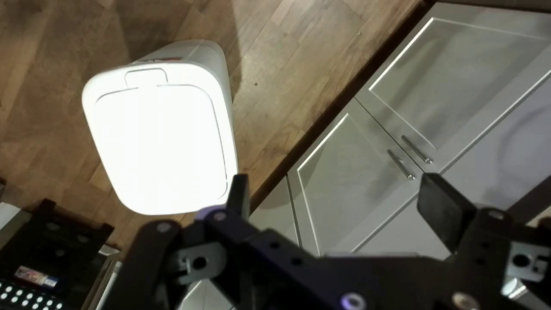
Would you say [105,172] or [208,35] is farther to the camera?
[105,172]

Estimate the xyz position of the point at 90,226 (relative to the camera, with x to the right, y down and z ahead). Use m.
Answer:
(-0.923, 0.348, 1.558)

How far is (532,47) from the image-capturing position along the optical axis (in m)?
0.657

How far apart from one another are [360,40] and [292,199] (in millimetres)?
673

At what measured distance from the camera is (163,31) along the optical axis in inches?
46.03

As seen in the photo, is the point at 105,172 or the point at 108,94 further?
the point at 105,172

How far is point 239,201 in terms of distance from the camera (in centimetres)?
12.9

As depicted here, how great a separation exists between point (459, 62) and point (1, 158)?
175.6 centimetres

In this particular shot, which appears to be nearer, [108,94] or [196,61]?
[108,94]

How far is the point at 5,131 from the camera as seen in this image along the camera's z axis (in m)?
1.300

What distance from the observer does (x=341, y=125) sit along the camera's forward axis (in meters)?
1.182

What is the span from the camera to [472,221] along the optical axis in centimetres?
11.6

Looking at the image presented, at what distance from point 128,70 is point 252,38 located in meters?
0.638

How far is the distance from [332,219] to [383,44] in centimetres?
76.6

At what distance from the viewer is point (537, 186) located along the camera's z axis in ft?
1.642

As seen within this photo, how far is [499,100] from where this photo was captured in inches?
25.46

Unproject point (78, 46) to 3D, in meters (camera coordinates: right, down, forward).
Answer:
(-0.738, -0.404, 1.171)

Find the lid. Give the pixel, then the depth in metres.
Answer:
[161, 146], 0.752 metres
